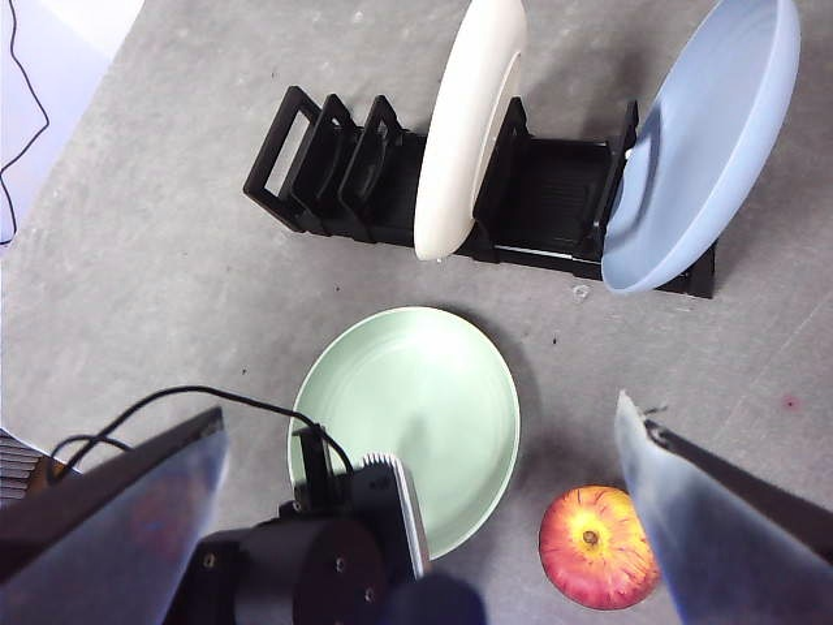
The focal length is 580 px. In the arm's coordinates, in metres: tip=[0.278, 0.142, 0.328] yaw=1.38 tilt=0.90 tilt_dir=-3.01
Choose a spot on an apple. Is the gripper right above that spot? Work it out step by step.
Apple: at (594, 550)
Spot straight below the gripper: (583, 536)
Gap right in the image ≈ 0.005 m
Gap up in the image ≈ -0.007 m
Image right, in the arm's axes = (cos(yaw), sin(yaw)) = (cos(1.38), sin(1.38)) = (0.190, 0.982)
Image up, in the arm's axes = (-sin(yaw), cos(yaw)) = (-0.982, 0.190)
Move = gap right × image right + gap up × image up = 0.005 × (0.190, 0.982) + (-0.007) × (-0.982, 0.190) = (0.008, 0.004) m
Target = tip + move = (0.278, 0.142) + (0.008, 0.004) = (0.286, 0.146) m
Length of the move = √(0.008² + 0.004²) = 0.009 m
Lined up (within 0.02 m)? 0.009 < 0.02, so yes
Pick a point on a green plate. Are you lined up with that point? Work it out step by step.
Green plate: at (411, 384)
Spot straight below the gripper: (583, 536)
Gap right in the image ≈ -0.134 m
Gap up in the image ≈ 0.127 m
Image right, in the arm's axes = (cos(yaw), sin(yaw)) = (cos(1.38), sin(1.38)) = (0.190, 0.982)
Image up, in the arm's axes = (-sin(yaw), cos(yaw)) = (-0.982, 0.190)
Move = gap right × image right + gap up × image up = -0.134 × (0.190, 0.982) + 0.127 × (-0.982, 0.190) = (-0.150, -0.107) m
Target = tip + move = (0.278, 0.142) + (-0.150, -0.107) = (0.128, 0.035) m
Length of the move = √((-0.150)² + (-0.107)²) = 0.184 m
Lined up (within 0.02 m)? 0.184 ≥ 0.02, so no
